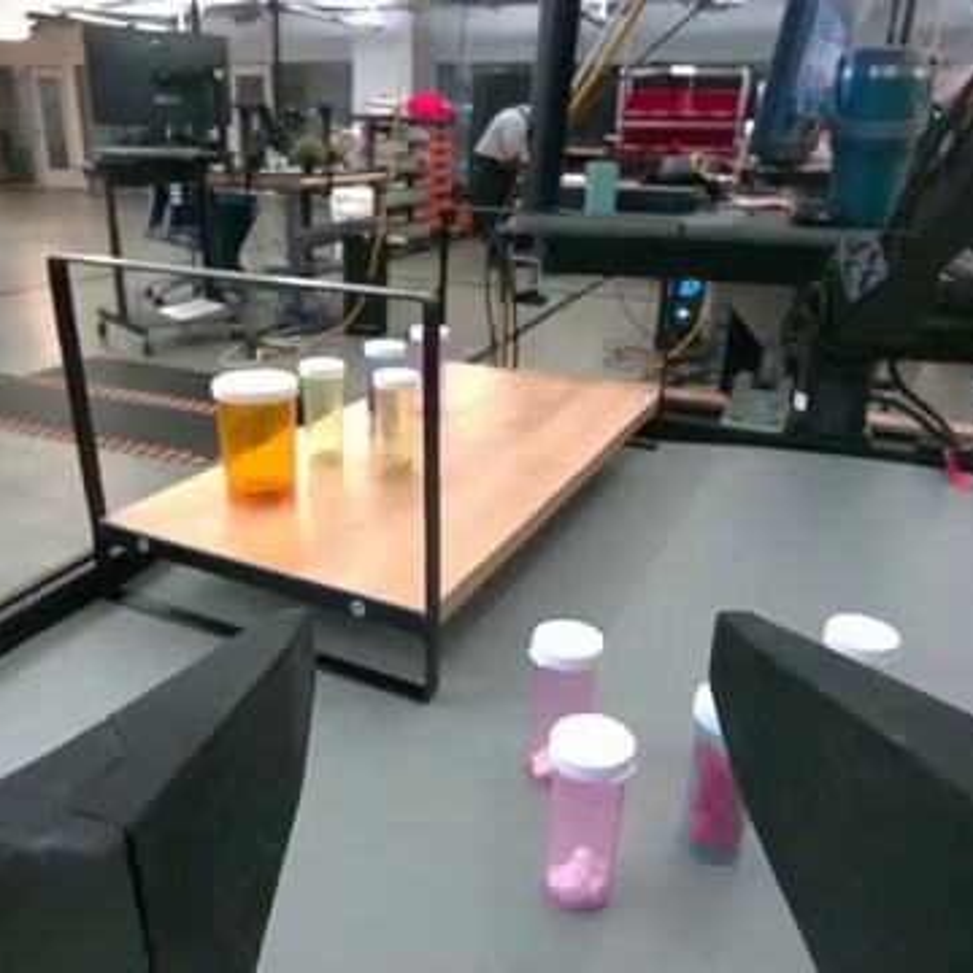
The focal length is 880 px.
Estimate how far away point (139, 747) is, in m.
0.07
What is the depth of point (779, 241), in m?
0.90
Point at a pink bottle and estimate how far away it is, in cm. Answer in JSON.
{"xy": [587, 739], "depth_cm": 27.4}
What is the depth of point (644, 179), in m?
1.09
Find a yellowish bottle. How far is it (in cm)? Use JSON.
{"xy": [258, 390], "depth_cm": 47.5}
